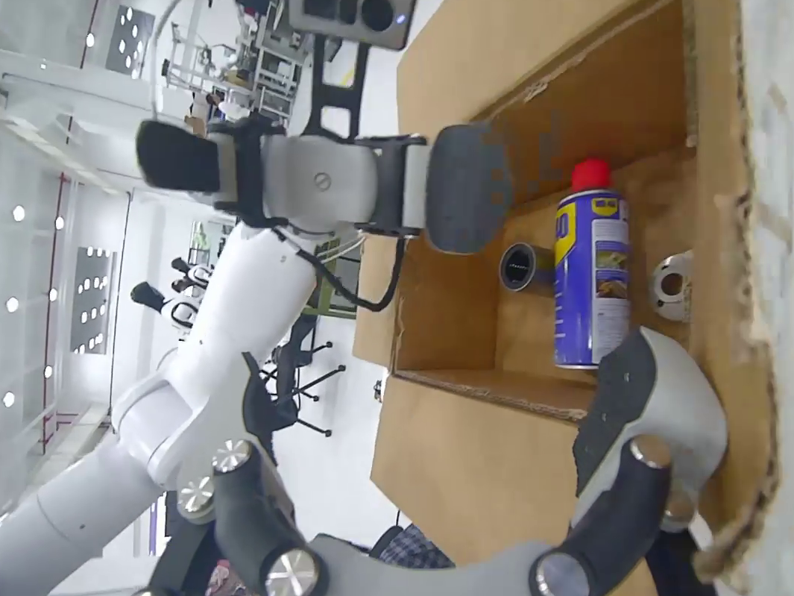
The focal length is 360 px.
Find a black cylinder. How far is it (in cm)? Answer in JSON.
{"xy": [518, 266], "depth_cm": 38.2}
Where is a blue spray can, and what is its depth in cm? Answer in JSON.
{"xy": [593, 281], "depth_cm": 30.8}
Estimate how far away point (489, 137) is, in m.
0.160
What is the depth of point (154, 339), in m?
5.243
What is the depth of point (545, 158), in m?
0.342
